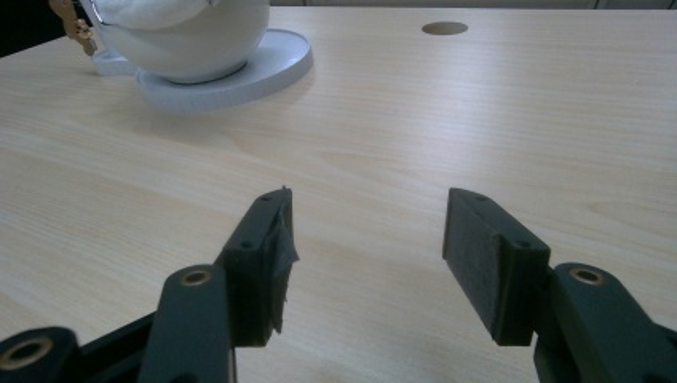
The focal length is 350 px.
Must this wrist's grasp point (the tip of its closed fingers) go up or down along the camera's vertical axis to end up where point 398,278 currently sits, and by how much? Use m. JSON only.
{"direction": "down", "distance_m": 0.031}

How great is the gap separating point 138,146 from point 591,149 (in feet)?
0.981

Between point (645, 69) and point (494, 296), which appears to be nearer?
point (494, 296)

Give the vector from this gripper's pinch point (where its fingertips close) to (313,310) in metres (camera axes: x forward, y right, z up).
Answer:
(0.031, -0.019, -0.043)

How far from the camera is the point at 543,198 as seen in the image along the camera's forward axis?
0.175 metres

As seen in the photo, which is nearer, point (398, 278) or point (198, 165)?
point (398, 278)

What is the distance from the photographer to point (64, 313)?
0.505ft

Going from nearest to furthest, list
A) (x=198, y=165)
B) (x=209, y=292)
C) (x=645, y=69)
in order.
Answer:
1. (x=209, y=292)
2. (x=198, y=165)
3. (x=645, y=69)

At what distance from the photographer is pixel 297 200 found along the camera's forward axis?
0.193 meters

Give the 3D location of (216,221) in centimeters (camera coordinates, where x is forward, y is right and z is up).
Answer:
(18.8, -6.6, -1.6)

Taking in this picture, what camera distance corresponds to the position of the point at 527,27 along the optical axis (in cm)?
35.2

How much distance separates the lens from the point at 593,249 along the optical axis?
15.0 cm

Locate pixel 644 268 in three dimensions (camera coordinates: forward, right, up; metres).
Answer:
(0.141, 0.126, -0.032)

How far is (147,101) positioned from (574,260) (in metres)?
0.331

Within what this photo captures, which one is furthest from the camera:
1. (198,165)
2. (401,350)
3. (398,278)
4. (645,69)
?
(645,69)

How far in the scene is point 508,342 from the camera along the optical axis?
0.250 feet

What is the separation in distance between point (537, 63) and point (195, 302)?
12.77 inches

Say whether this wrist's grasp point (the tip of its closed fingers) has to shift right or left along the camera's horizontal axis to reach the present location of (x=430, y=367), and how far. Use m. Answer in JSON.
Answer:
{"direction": "right", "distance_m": 0.024}

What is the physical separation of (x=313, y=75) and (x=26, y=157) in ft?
0.769

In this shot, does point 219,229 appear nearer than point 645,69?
Yes

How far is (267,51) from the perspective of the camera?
33.4 cm

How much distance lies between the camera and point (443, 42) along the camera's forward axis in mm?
348

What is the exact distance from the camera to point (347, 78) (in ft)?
0.997

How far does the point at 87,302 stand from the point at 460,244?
0.165 m

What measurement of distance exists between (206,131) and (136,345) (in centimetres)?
21.9

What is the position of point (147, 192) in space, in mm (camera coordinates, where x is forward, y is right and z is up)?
(213, -117, -1)

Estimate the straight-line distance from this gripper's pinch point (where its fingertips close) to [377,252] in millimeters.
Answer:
55
